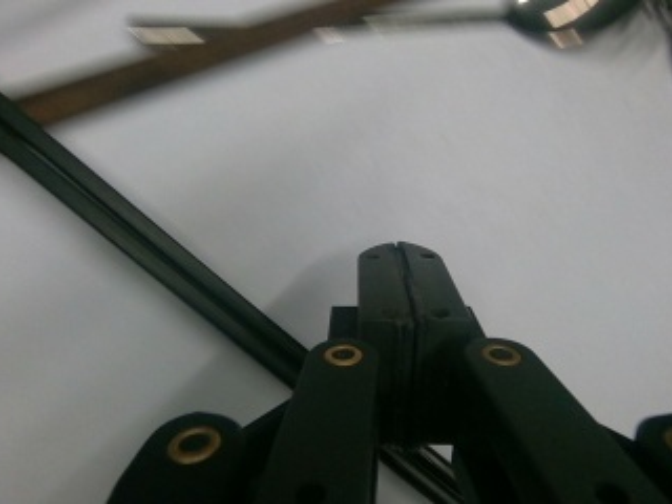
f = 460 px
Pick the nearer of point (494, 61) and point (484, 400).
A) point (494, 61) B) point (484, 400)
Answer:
B) point (484, 400)
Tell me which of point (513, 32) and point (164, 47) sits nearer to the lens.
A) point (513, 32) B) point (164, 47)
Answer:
B) point (164, 47)
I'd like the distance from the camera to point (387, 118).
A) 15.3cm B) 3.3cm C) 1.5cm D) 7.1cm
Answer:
A) 15.3cm
